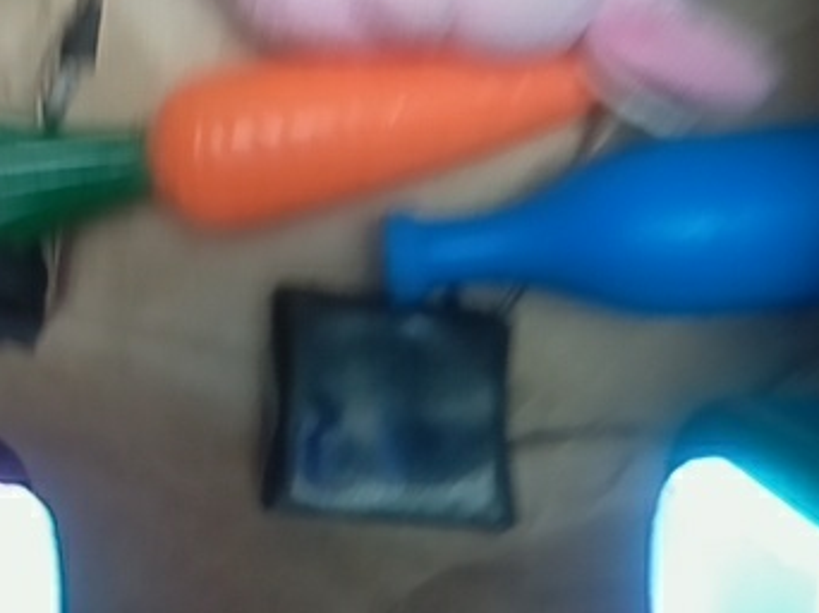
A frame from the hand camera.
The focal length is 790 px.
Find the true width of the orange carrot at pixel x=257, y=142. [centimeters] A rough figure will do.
Roughly 2 centimeters

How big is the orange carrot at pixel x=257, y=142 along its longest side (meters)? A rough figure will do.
Roughly 0.08 meters

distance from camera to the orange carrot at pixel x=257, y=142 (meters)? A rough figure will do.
Roughly 0.14 meters

